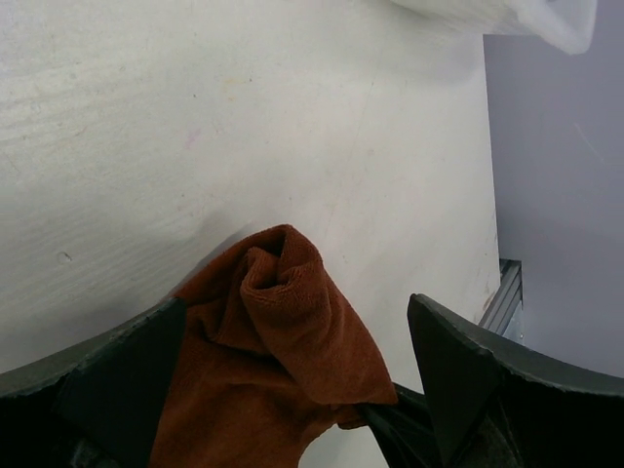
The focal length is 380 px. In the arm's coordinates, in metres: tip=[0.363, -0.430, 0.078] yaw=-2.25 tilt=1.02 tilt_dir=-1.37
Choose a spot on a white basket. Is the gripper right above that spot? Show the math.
White basket: pixel (564, 21)
Going straight down, the gripper lands at: (239, 282)
Offset right in the image ≈ 0.205 m
Offset up in the image ≈ 0.154 m
Image right, in the arm's axes = (cos(yaw), sin(yaw)) = (cos(-2.25), sin(-2.25)) = (-0.628, -0.778)
Image up, in the arm's axes = (-sin(yaw), cos(yaw)) = (0.778, -0.628)
Move = offset right × image right + offset up × image up = 0.205 × (-0.628, -0.778) + 0.154 × (0.778, -0.628) = (-0.009, -0.256) m
Goal = tip + move = (0.363, -0.430) + (-0.009, -0.256) = (0.354, -0.686) m
Distance to move = √((-0.009)² + (-0.256)²) = 0.256 m
Lined up (within 0.02 m)? 0.256 ≥ 0.02, so no
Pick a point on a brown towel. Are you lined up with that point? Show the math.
Brown towel: pixel (278, 360)
Going straight down, the gripper lands at: (239, 282)
Offset right in the image ≈ 0.022 m
Offset up in the image ≈ -0.044 m
Image right, in the arm's axes = (cos(yaw), sin(yaw)) = (cos(-2.25), sin(-2.25)) = (-0.628, -0.778)
Image up, in the arm's axes = (-sin(yaw), cos(yaw)) = (0.778, -0.628)
Move = offset right × image right + offset up × image up = 0.022 × (-0.628, -0.778) + (-0.044) × (0.778, -0.628) = (-0.048, 0.011) m
Goal = tip + move = (0.363, -0.430) + (-0.048, 0.011) = (0.315, -0.419) m
Distance to move = √((-0.048)² + 0.011²) = 0.049 m
Lined up (within 0.02 m)? 0.049 ≥ 0.02, so no
